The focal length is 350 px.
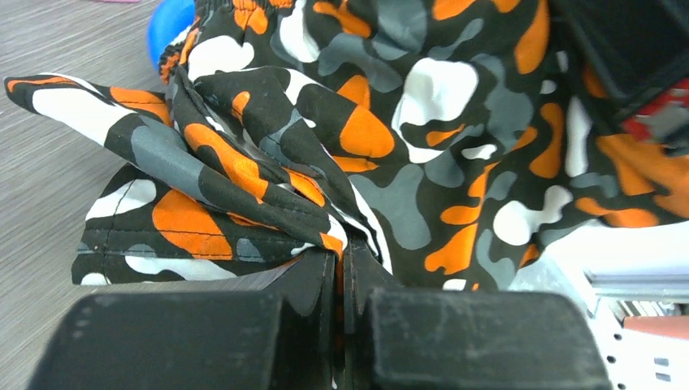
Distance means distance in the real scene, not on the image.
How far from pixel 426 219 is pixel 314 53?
0.345 feet

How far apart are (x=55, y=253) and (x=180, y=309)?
0.301 metres

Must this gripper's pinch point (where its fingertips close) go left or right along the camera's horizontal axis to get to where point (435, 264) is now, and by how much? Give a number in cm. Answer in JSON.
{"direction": "right", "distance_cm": 5.5}

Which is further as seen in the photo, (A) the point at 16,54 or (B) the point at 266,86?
(A) the point at 16,54

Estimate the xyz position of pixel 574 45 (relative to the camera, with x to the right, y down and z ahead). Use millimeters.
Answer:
(97, -64, 147)

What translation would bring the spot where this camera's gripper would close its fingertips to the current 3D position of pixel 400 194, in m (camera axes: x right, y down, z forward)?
(0.033, -0.019, 0.041)

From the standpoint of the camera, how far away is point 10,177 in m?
0.254

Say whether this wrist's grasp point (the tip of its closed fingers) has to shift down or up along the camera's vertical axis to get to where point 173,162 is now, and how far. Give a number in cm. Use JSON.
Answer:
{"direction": "up", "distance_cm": 3.0}

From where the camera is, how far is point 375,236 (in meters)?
0.129

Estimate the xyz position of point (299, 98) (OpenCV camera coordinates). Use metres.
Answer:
(-0.020, -0.042, 0.152)

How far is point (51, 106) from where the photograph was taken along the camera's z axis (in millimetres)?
116

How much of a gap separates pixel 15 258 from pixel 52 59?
15.9 centimetres

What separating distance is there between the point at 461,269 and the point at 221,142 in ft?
0.480

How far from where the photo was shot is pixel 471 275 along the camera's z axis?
203 mm

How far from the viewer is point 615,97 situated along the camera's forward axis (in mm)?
117

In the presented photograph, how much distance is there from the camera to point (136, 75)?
1.020ft

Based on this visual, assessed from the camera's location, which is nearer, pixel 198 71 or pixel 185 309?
pixel 185 309

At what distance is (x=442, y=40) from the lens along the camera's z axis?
156 mm

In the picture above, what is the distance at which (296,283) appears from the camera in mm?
88

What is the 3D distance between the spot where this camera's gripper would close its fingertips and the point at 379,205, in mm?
46

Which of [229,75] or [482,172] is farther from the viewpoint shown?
[482,172]

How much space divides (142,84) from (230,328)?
0.345 m

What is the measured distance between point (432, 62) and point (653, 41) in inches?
3.10

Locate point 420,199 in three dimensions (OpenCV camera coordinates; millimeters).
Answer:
(42, 2, 193)

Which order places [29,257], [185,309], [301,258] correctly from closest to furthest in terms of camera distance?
[185,309], [301,258], [29,257]

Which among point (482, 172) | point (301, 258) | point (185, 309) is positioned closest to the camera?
point (185, 309)

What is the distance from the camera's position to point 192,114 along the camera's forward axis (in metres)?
0.131
